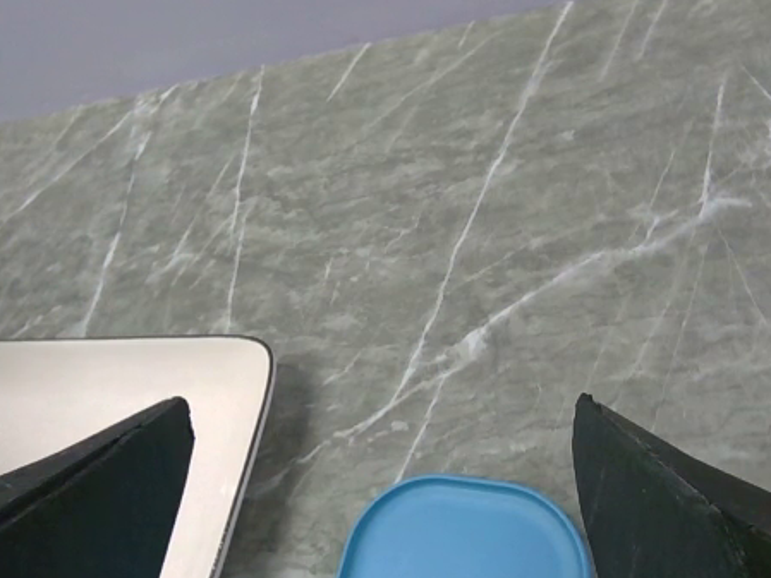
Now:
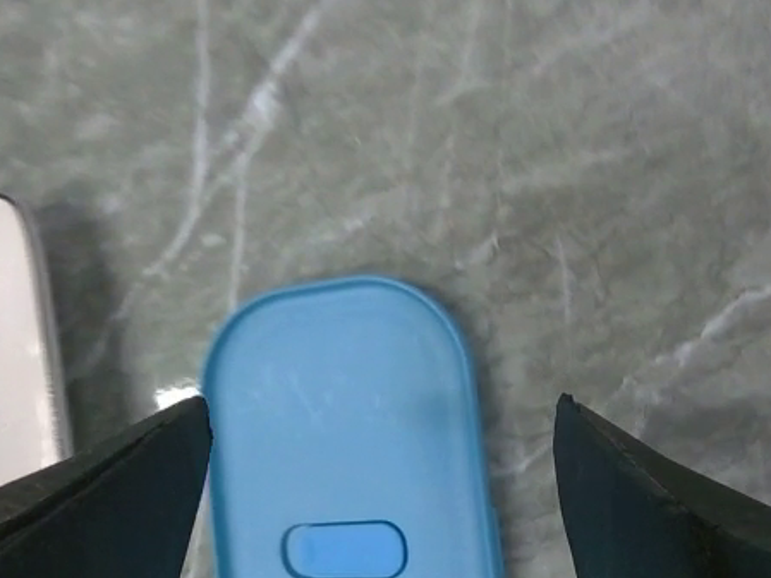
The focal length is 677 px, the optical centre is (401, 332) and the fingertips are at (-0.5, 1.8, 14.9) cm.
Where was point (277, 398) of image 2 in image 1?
[408, 567]
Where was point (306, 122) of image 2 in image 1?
[502, 363]
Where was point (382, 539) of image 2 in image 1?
out of view
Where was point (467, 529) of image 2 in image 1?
out of view
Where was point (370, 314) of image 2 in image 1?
[513, 519]
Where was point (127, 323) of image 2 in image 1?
[307, 468]
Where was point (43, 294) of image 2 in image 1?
[261, 421]
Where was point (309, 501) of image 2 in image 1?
out of view
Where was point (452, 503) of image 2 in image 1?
out of view
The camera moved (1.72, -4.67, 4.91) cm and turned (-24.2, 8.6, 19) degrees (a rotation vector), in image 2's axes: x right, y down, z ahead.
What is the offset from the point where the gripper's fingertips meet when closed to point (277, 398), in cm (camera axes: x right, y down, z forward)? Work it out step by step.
In image 1: (408, 567)
Lens distortion: small
With the camera's turn undone = (408, 567) rotated by (24.2, -8.6, -19) degrees = (335, 279)
Parallax in y = 279 - 398 = -119 px
Pixels from centre = 279 - 332 = -53 px
Depth = (focal length * move down - pixels from centre * move ahead) / parallax = (677 * (-4.67) - (-53) * 4.91) / (-119) = (-3161.59 - (-260.23)) / (-119) = -2901.36 / (-119) = 24.4 cm
Right of the camera = (x - centre x) * depth / focal length = (277 - 401) * 24.4 / 677 = -4.5 cm
Down from the camera = (y - centre y) * depth / focal length = (398 - 332) * 24.4 / 677 = 2.4 cm
From the fingertips = (right, down, depth) - fingertips = (-4.5, 2.4, 24.4) - (-0.5, 1.8, 14.9) = (-4.0, 0.6, 9.5) cm
Between the fingers? no
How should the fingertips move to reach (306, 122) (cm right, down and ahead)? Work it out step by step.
In image 1: (502, 363)
Lens distortion: small
With the camera's turn undone = (502, 363) rotated by (24.2, -8.6, -19) degrees = (359, 50)
Parallax in y = 50 - 122 = -72 px
Pixels from centre = 50 - 332 = -282 px
Depth = (focal length * move down - pixels from centre * move ahead) / parallax = (677 * (-4.67) - (-282) * 4.91) / (-72) = (-3161.59 - (-1384.62)) / (-72) = -1776.97 / (-72) = 24.7 cm
Right of the camera = (x - centre x) * depth / focal length = (306 - 401) * 24.7 / 677 = -3.5 cm
Down from the camera = (y - centre y) * depth / focal length = (122 - 332) * 24.7 / 677 = -7.7 cm
From the fingertips = (right, down, depth) - fingertips = (-3.5, -7.7, 24.7) - (-0.5, 1.8, 14.9) = (-3.0, -9.5, 9.8) cm
Between the fingers? no
